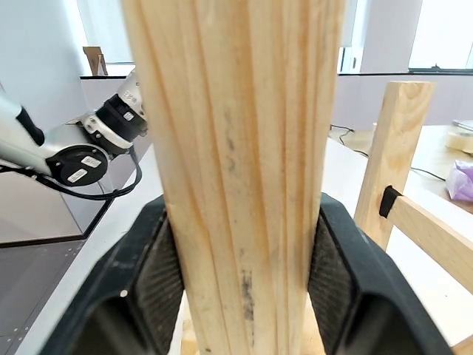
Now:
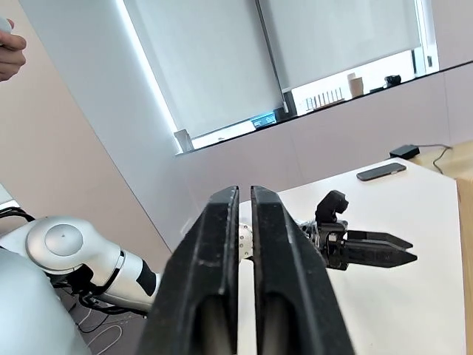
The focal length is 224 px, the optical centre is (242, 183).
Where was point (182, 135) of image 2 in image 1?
[95, 54]
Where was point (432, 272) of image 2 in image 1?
hidden
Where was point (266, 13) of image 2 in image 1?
out of view
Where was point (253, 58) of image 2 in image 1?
out of view
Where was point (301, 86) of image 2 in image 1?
hidden
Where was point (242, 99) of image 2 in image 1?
hidden
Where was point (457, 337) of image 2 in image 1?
hidden
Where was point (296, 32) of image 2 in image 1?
out of view
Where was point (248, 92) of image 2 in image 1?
hidden
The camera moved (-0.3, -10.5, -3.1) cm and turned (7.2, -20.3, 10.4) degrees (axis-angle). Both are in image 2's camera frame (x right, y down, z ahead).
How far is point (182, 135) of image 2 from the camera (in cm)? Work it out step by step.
Same point in image 1: (95, 54)
Lens distortion: small
With the camera's turn undone = (95, 54) rotated by (-7.2, 20.3, -10.4) degrees = (181, 121)
Shift in y = 121 - 135 = -14 px
Pixels from centre = 121 - 183 = -62 px
Depth = (focal length · move down - pixels from centre · move ahead) / shift = (224 · (-10.5) - (-62) · (-3.1)) / (-14) = (-2352 - 192.2) / (-14) = -2544.2 / (-14) = 181.7 cm
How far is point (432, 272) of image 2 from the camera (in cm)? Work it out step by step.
Same point in image 1: hidden, so can't triangulate
Estimated depth ≈ 39.2 cm
